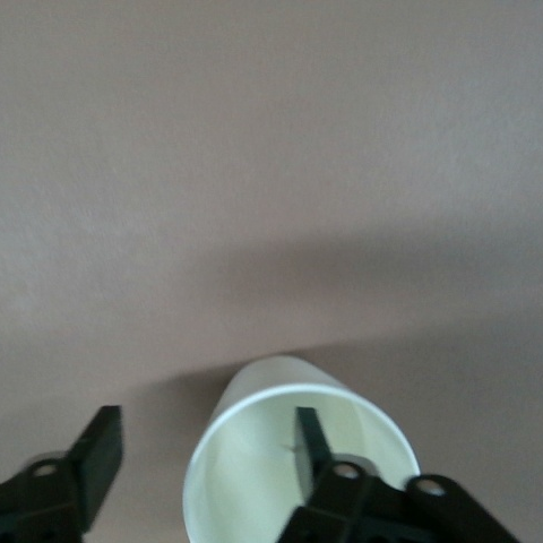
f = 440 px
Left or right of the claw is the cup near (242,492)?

right

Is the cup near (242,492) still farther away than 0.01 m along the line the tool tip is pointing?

yes

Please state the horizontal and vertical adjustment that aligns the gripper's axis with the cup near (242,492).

0.014 m right; 0.036 m down

